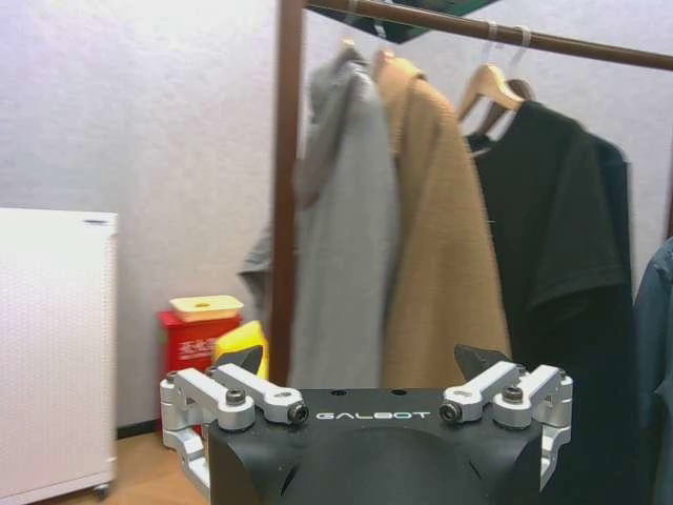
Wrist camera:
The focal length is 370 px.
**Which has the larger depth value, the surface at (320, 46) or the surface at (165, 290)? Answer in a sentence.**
Seen from the camera, of the surface at (320, 46) and the surface at (165, 290) the further one is the surface at (320, 46).

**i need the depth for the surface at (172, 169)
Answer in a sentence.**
The estimated depth of the surface at (172, 169) from the camera is 1.78 meters.

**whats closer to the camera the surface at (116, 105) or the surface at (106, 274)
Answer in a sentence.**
The surface at (116, 105) and the surface at (106, 274) differ in depth, and the closer of them is the surface at (106, 274).

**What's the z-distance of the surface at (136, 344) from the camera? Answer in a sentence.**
The estimated depth of the surface at (136, 344) from the camera is 1.41 meters.

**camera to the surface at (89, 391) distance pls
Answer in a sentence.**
From the lens, the surface at (89, 391) is about 1.28 meters away.

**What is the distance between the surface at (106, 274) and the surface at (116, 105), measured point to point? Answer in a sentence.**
The vector from the surface at (106, 274) to the surface at (116, 105) has a length of 0.84 meters.

